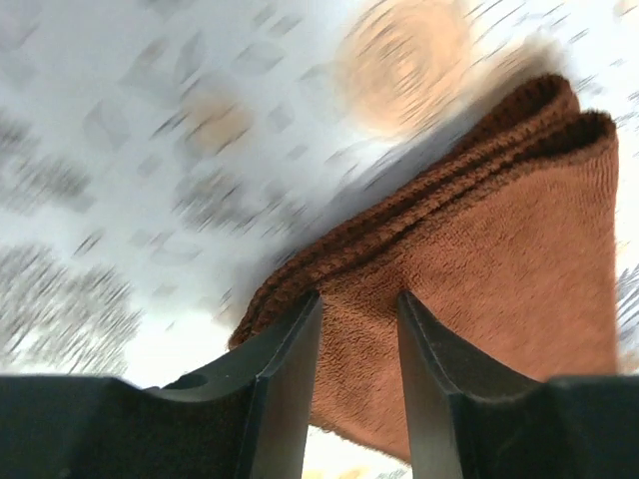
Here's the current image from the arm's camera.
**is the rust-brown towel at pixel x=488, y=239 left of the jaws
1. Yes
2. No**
2. No

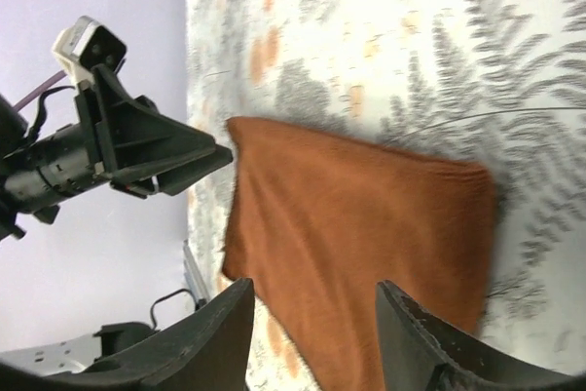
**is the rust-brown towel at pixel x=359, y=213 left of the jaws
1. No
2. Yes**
1. No

